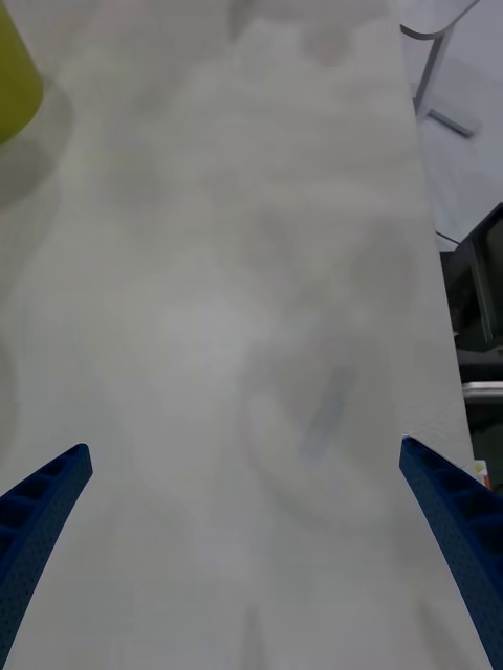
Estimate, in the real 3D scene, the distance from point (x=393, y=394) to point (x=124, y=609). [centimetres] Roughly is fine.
Best guess: 26 centimetres.
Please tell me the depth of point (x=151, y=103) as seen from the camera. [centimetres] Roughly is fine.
About 47 centimetres.
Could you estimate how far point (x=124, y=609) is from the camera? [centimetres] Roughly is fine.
That's 30 centimetres.
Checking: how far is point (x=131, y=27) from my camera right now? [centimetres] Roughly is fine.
The camera is 51 centimetres from point (x=131, y=27).
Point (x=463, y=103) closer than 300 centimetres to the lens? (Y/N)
Y
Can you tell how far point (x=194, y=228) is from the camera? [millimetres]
The camera is 404 millimetres from point (x=194, y=228).
